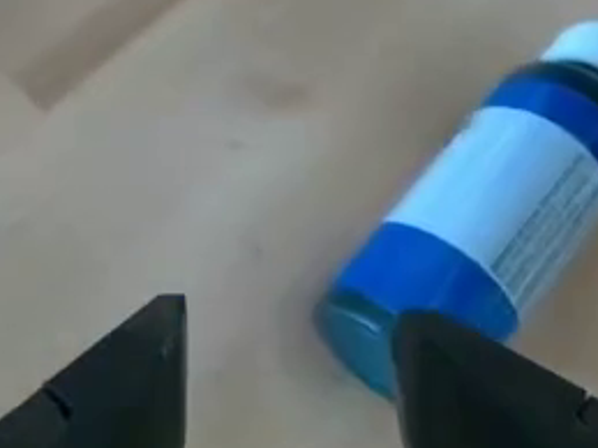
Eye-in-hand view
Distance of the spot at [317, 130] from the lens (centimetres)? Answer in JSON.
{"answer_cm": 17.9}
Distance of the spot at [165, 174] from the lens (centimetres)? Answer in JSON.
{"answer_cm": 16.5}
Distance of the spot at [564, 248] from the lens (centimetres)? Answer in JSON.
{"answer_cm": 15.5}
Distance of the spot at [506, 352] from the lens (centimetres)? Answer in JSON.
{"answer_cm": 9.0}
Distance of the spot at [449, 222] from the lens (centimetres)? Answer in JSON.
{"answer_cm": 14.8}
